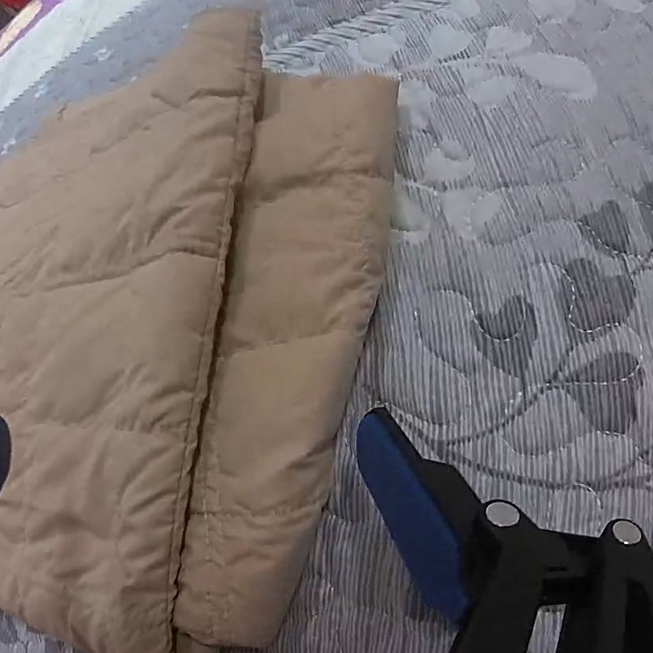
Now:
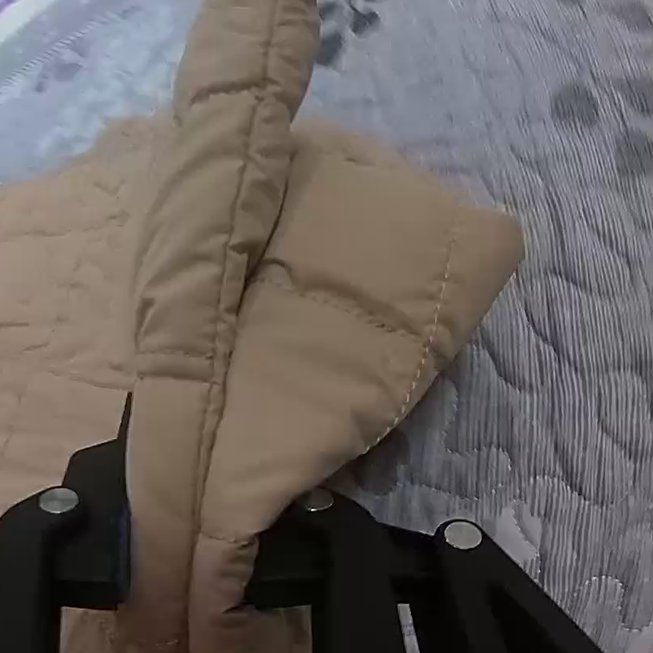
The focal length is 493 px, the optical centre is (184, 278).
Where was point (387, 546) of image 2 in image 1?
on the gripper
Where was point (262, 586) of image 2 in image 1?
on the gripper
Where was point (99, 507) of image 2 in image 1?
on the gripper
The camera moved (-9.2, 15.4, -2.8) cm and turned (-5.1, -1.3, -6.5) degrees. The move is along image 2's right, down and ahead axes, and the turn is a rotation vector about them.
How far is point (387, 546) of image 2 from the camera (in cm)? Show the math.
Match in image 1: it moves with the camera, so can't triangulate
Depth by eye: about 6.4 cm
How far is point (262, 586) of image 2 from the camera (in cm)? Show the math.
Match in image 1: it moves with the camera, so can't triangulate
Depth by eye: about 6.7 cm
